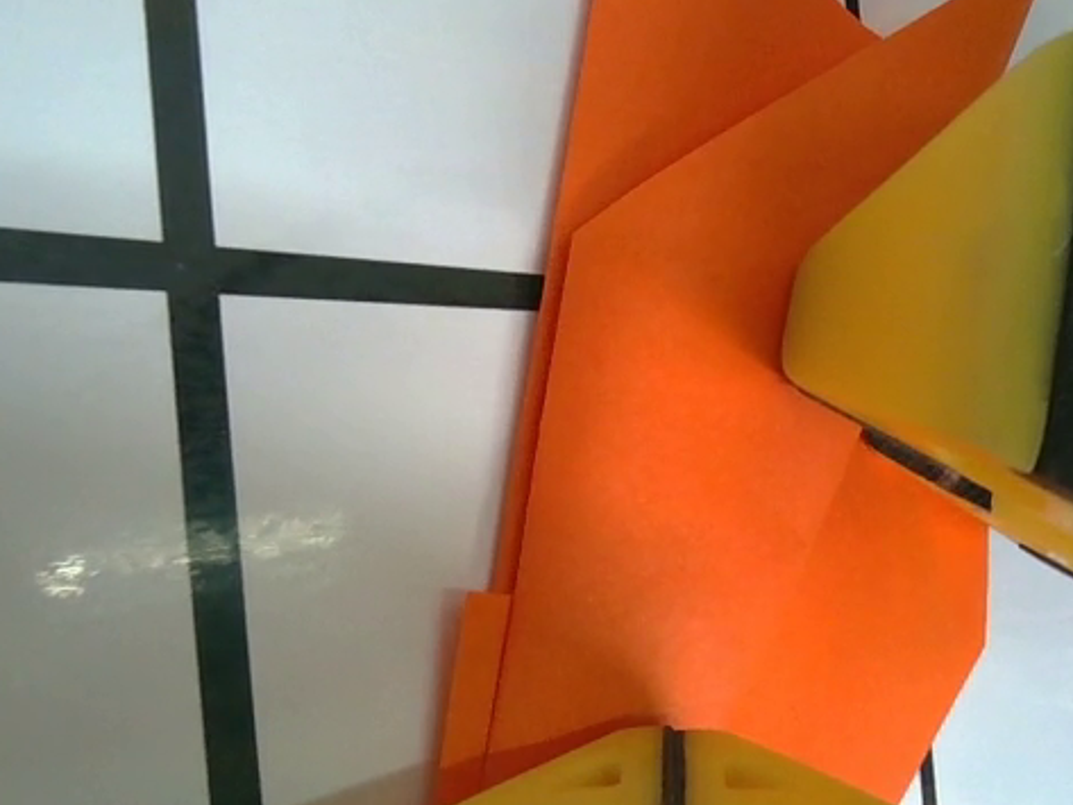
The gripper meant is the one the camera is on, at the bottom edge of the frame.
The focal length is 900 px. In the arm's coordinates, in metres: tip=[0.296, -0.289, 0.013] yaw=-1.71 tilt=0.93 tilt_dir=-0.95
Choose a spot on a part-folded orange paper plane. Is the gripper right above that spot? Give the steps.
Part-folded orange paper plane: pixel (717, 563)
Spot straight below the gripper: (626, 764)
Offset right in the picture ≈ 0.009 m
Offset up in the picture ≈ 0.022 m
Picture right, in the arm's axes = (cos(yaw), sin(yaw)) = (cos(-1.71), sin(-1.71)) = (-0.139, -0.990)
Picture up, in the arm's axes = (-sin(yaw), cos(yaw)) = (0.990, -0.139)
Move = offset right × picture right + offset up × picture up = 0.009 × (-0.139, -0.990) + 0.022 × (0.990, -0.139) = (0.021, -0.012) m
Goal = tip + move = (0.296, -0.289) + (0.021, -0.012) = (0.317, -0.301) m
Length of the move = √(0.021² + (-0.012)²) = 0.024 m
Lined up (within 0.02 m)? 0.024 ≥ 0.02, so no
